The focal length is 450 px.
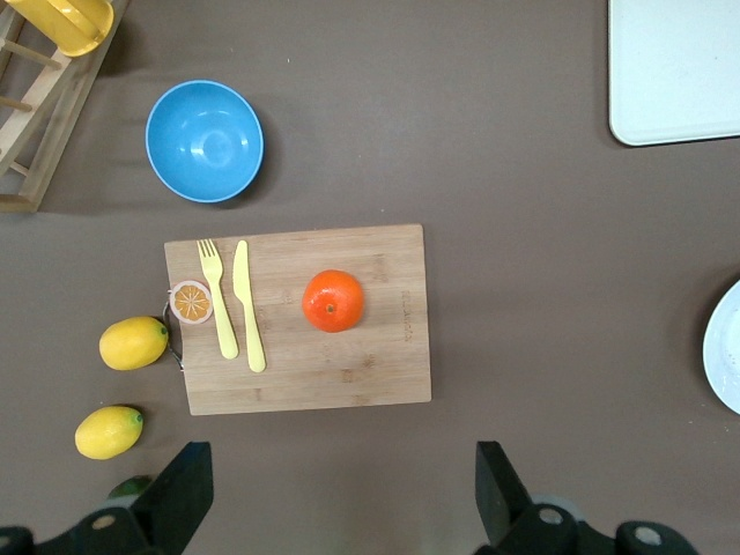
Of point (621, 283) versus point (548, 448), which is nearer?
point (621, 283)

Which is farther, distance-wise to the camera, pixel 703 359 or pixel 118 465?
pixel 118 465

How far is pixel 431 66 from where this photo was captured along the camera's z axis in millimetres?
539

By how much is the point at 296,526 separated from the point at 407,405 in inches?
9.80

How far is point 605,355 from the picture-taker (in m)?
0.600

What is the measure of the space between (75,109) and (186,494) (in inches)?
22.77

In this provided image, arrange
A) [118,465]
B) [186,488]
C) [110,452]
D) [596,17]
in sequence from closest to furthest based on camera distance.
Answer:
[186,488] → [596,17] → [110,452] → [118,465]

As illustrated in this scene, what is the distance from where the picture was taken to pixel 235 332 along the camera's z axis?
0.585 m

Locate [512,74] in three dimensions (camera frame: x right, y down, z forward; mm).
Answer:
(169, -252, 540)

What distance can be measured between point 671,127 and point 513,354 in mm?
341

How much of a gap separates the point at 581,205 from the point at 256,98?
1.402 feet

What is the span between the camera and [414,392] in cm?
59.9

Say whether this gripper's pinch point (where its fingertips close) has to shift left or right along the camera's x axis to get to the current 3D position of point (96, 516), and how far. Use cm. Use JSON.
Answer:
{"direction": "left", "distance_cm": 5.5}

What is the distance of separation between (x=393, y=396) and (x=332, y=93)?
0.395 meters

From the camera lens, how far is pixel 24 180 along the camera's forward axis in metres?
0.545

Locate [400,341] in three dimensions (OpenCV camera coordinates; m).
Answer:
(0.035, 0.077, 0.587)

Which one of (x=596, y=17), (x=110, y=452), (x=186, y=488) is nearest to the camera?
(x=186, y=488)

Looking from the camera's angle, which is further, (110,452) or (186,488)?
(110,452)

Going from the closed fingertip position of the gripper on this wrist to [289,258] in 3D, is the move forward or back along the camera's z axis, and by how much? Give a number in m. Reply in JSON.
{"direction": "forward", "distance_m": 0.404}

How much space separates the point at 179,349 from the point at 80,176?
255mm

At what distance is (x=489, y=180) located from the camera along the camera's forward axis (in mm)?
562

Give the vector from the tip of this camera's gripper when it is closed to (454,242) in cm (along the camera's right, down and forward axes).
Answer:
(11.5, -11.4, 41.2)

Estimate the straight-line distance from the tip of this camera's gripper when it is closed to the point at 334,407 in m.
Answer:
0.466

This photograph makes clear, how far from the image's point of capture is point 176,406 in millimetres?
620

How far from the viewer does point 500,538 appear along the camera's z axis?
114 millimetres

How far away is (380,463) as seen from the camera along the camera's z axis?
2.068 feet

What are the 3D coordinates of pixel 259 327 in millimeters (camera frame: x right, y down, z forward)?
(-149, 59, 585)
